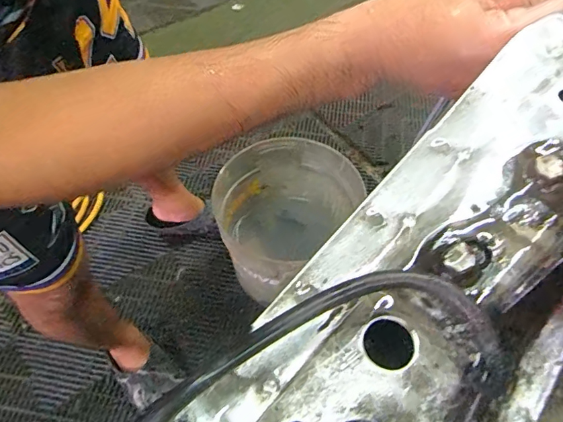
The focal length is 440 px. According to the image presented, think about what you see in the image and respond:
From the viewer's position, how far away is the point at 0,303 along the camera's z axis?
104.4cm

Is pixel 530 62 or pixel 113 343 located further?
pixel 113 343

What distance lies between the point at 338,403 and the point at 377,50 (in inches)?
8.04

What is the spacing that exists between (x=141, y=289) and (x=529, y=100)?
1.00 meters

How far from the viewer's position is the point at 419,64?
270 mm

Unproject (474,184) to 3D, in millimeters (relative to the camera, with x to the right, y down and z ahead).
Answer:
(79, -11, 182)

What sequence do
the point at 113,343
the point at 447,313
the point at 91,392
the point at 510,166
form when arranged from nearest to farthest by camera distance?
the point at 447,313 < the point at 510,166 < the point at 113,343 < the point at 91,392

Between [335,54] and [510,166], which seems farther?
[335,54]

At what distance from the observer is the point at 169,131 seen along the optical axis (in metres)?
0.25

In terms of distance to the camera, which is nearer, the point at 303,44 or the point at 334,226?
the point at 303,44

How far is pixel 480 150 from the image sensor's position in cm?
19.0

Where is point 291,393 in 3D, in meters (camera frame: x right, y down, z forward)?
(0.003, 0.063, 0.153)

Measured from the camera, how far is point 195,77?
256 millimetres

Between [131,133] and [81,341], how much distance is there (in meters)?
0.65

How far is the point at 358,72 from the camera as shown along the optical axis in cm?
27.8

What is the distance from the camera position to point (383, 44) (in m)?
0.27

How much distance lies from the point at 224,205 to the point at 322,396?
31.06 inches

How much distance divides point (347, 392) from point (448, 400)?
0.03 meters

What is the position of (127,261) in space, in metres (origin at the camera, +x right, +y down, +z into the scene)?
(-0.383, 0.125, 1.108)

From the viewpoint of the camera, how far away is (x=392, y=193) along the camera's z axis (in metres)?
0.18

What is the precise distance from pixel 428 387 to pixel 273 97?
0.18 metres

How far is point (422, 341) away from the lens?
0.16 metres

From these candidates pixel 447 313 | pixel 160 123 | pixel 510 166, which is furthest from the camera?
pixel 160 123
